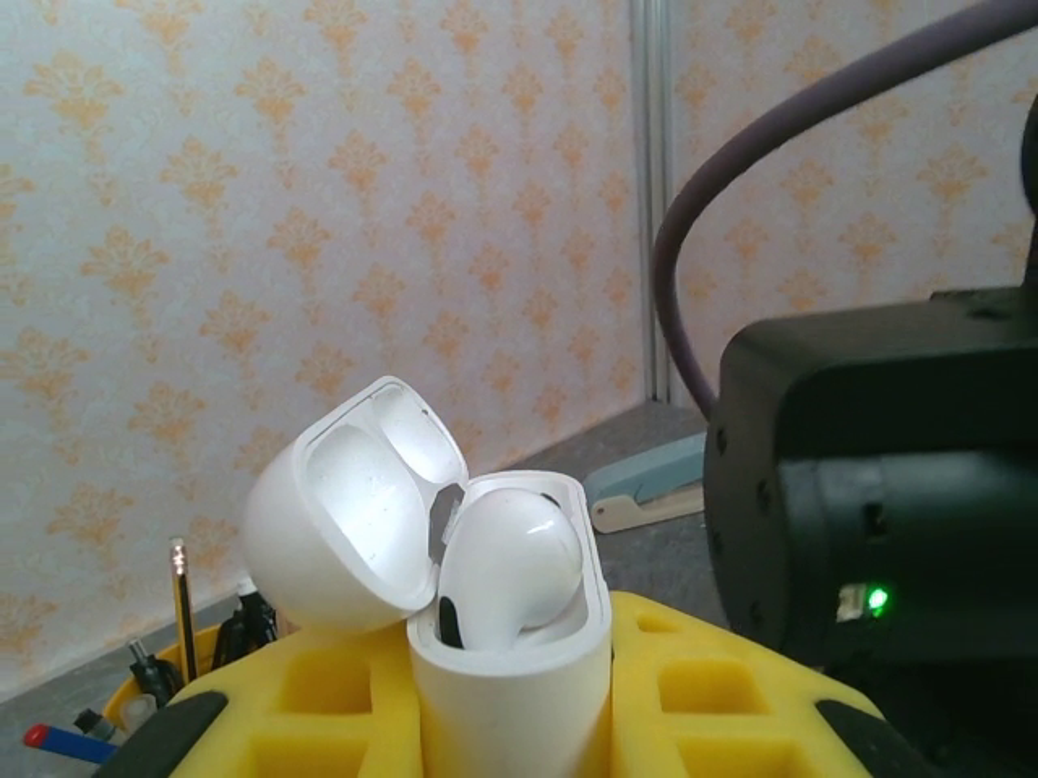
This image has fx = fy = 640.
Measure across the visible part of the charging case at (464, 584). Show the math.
Actual size ≈ 4.4 cm
Edge pixels: (315, 425), (607, 738)
Size in the image = √((607 - 315)² + (738 - 425)²) = 428 px
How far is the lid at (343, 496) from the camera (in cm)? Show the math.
Actual size ≈ 2.1 cm
Edge pixels: (301, 434), (421, 608)
Size in the image = √((421 - 301)² + (608 - 434)²) = 211 px
Distance from the camera = focal length × actual size / size in the image = 640 × 2.1 / 211 = 6.4 cm
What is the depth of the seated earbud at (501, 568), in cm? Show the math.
Actual size ≈ 1.5 cm
Edge pixels: (441, 568), (581, 568)
Size in the image = 581 - 441 = 140 px
Distance from the camera = focal length × actual size / size in the image = 640 × 1.5 / 140 = 6.9 cm
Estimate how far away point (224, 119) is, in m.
0.52
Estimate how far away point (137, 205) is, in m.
0.49
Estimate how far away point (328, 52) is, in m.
0.56
